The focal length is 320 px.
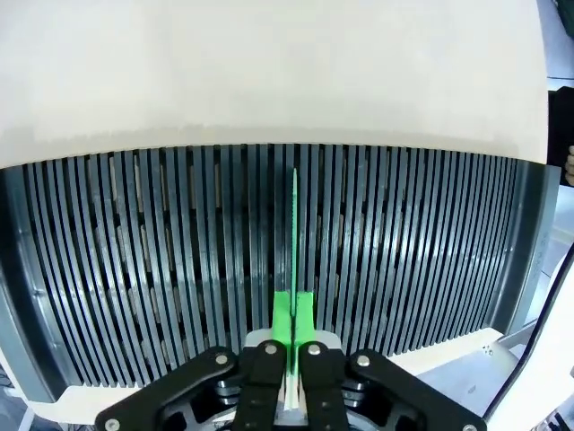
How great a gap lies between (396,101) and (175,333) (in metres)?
0.231

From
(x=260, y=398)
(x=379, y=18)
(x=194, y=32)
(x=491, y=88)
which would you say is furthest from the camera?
(x=491, y=88)

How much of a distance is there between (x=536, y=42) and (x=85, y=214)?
1.445 ft

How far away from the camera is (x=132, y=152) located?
0.547 feet

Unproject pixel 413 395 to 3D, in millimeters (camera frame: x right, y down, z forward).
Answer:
(37, 50, 80)

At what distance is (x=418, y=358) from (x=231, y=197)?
0.260 m

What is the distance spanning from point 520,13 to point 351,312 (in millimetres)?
346

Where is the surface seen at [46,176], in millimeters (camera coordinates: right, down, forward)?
(-150, -30, 157)

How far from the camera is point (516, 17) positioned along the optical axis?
21.4 centimetres

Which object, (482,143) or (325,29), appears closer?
(325,29)

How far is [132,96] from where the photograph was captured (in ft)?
0.579

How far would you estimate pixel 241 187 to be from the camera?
0.625 ft

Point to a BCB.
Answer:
(295,225)

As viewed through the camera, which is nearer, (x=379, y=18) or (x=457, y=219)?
(x=379, y=18)

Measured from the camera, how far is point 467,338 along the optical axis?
0.316 metres

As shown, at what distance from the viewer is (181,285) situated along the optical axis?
0.644 feet

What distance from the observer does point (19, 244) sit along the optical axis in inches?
6.24

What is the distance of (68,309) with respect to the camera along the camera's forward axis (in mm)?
181
